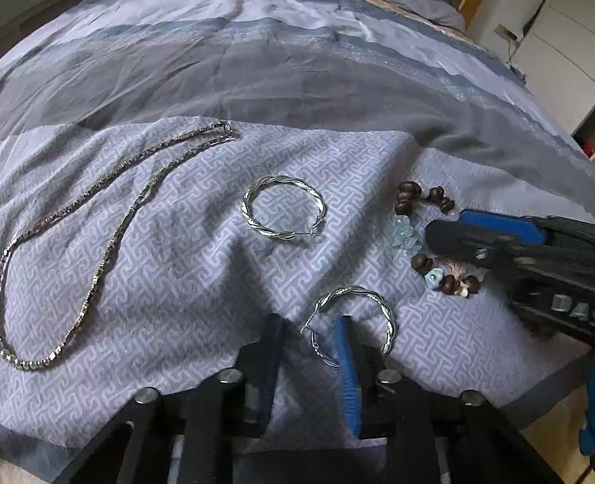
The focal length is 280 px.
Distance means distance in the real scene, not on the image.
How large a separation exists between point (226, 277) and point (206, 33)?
0.298 m

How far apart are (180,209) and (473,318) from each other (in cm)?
15.4

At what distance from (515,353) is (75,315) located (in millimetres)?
222

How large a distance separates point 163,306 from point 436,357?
0.117m

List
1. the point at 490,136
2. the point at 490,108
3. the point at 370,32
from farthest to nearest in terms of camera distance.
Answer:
the point at 370,32, the point at 490,108, the point at 490,136

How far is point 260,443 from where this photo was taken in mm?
80

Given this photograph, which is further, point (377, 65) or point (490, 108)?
point (490, 108)

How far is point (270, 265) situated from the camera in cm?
11.4

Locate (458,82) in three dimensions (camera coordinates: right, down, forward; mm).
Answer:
(248, -253, 330)

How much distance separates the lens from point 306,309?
107 mm

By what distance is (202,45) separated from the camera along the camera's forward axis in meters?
0.218

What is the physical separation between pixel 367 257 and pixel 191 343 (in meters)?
0.084

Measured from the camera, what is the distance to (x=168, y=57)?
19.7cm

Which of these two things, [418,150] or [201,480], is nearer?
[201,480]

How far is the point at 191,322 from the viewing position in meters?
0.095

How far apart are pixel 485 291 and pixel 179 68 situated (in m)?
0.277

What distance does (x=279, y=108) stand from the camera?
171 mm

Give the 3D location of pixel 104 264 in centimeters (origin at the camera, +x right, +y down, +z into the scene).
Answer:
(-8.4, 0.9, 9.9)

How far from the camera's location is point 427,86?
0.271 m

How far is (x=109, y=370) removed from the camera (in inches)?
3.09

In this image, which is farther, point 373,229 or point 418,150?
point 418,150

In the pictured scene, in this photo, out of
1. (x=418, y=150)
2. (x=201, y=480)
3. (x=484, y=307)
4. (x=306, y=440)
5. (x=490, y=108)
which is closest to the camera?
(x=201, y=480)

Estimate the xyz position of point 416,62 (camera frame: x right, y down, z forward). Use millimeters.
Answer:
(177, -276, 329)
